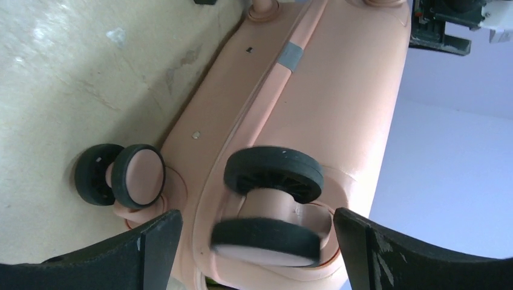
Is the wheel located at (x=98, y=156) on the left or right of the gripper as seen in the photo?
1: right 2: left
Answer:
2: left
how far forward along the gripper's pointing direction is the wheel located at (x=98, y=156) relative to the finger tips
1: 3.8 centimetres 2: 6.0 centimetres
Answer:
2: 6.0 centimetres
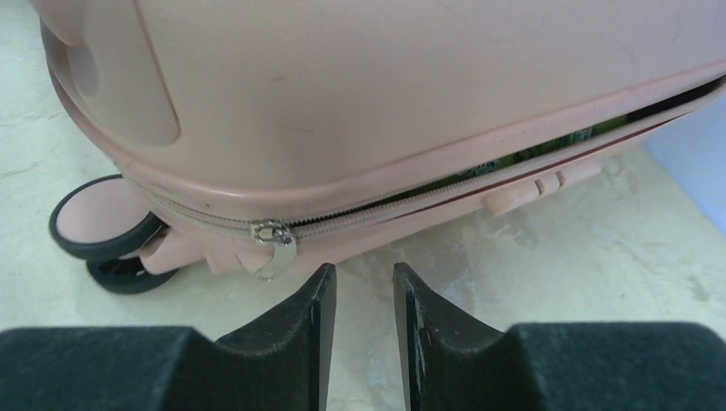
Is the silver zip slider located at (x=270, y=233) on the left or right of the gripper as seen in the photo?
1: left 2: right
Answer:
1: left
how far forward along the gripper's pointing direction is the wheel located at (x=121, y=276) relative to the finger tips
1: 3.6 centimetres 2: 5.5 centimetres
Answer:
1: 3.6 centimetres
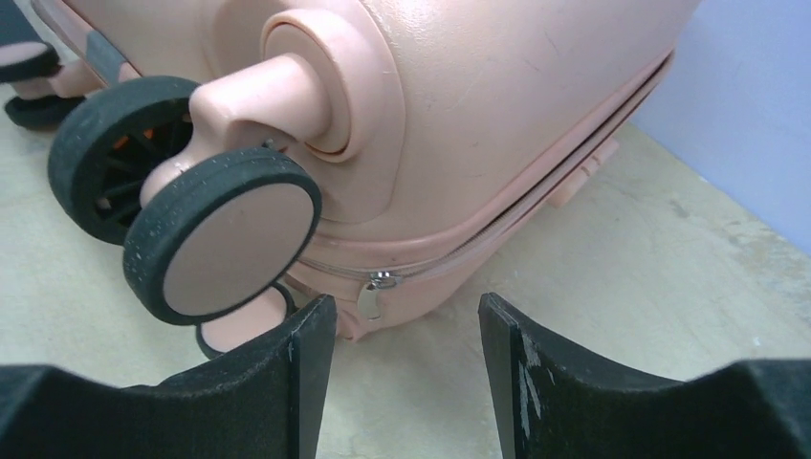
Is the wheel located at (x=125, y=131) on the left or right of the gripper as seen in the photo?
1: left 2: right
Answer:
1: left
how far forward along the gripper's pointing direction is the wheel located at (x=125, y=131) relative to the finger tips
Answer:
0.7 centimetres
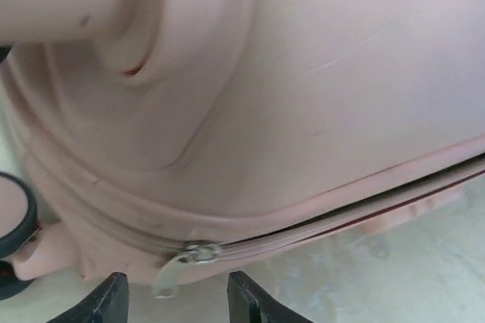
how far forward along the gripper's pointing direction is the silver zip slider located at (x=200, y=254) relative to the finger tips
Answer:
1.4 centimetres
